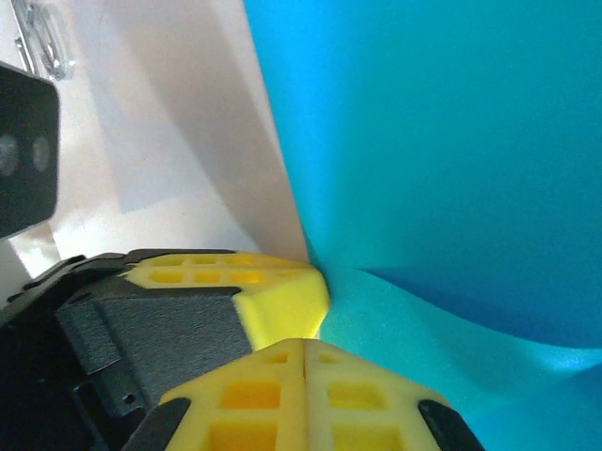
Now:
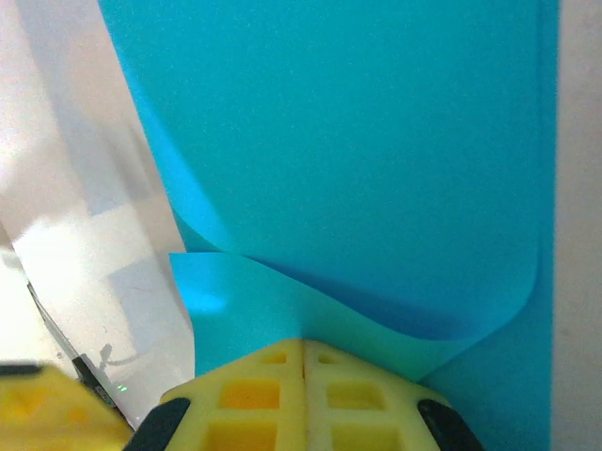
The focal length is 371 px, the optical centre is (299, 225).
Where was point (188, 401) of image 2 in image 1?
on the gripper
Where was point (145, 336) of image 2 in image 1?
hidden
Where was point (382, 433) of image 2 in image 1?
on the gripper
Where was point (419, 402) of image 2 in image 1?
on the gripper
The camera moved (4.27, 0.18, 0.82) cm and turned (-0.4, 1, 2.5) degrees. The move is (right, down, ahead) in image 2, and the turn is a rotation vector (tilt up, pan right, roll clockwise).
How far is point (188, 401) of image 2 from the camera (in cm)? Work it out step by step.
In image 1: it moves with the camera, so can't triangulate
Depth ≈ 6.3 cm
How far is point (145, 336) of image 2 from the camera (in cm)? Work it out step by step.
In image 1: hidden, so can't triangulate
Depth ≈ 20.4 cm
